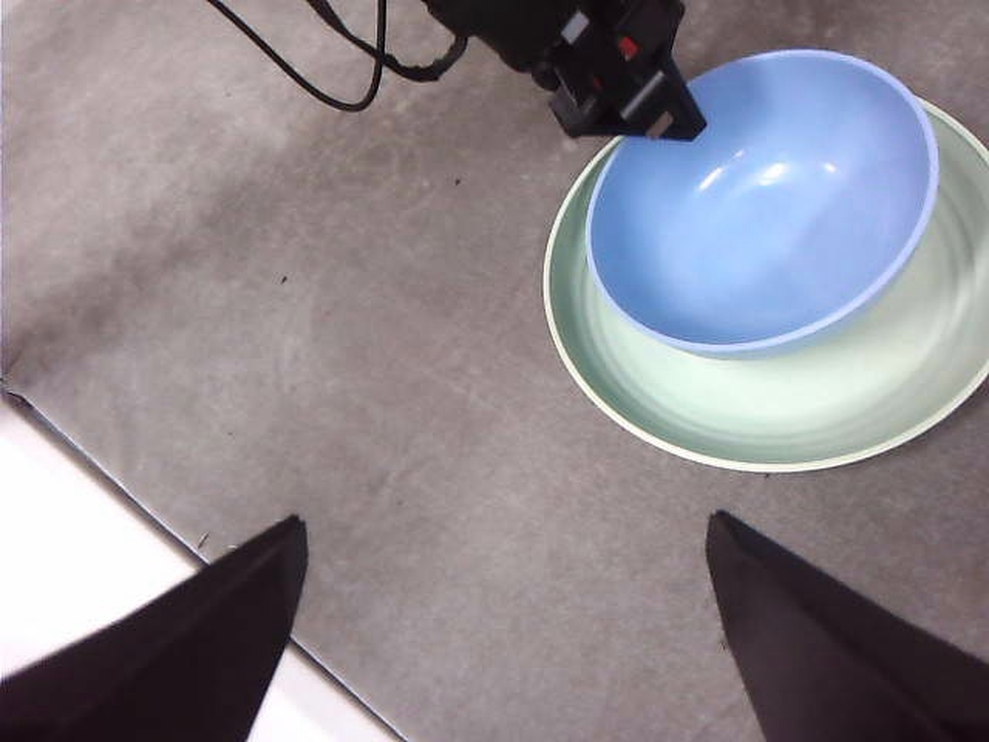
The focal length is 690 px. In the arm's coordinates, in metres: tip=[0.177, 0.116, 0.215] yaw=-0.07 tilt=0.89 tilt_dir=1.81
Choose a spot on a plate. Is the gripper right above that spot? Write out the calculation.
Plate: at (773, 408)
Going straight down, the gripper lands at: (670, 644)
Error right in the image: about 0.055 m
Error up in the image: about 0.094 m
Image right, in the arm's axes = (cos(yaw), sin(yaw)) = (cos(-0.07), sin(-0.07)) = (0.998, -0.070)
Image up, in the arm's axes = (-sin(yaw), cos(yaw)) = (0.070, 0.998)
Move = error right * image right + error up * image up = 0.055 * (0.998, -0.070) + 0.094 * (0.070, 0.998) = (0.061, 0.090) m
New position = tip + move = (0.177, 0.116) + (0.061, 0.090) = (0.238, 0.206) m
Length of the move = sqrt(0.061^2 + 0.090^2) = 0.109 m
Lined up (within 0.02 m)? 0.109 >= 0.02, so no
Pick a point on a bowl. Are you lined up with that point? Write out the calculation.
Bowl: at (757, 203)
Going straight down, the gripper lands at: (670, 644)
Error right in the image: about 0.063 m
Error up in the image: about 0.190 m
Image right, in the arm's axes = (cos(yaw), sin(yaw)) = (cos(-0.07), sin(-0.07)) = (0.998, -0.070)
Image up, in the arm's axes = (-sin(yaw), cos(yaw)) = (0.070, 0.998)
Move = error right * image right + error up * image up = 0.063 * (0.998, -0.070) + 0.190 * (0.070, 0.998) = (0.076, 0.185) m
New position = tip + move = (0.177, 0.116) + (0.076, 0.185) = (0.253, 0.301) m
Length of the move = sqrt(0.076^2 + 0.185^2) = 0.200 m
Lined up (within 0.02 m)? 0.200 >= 0.02, so no
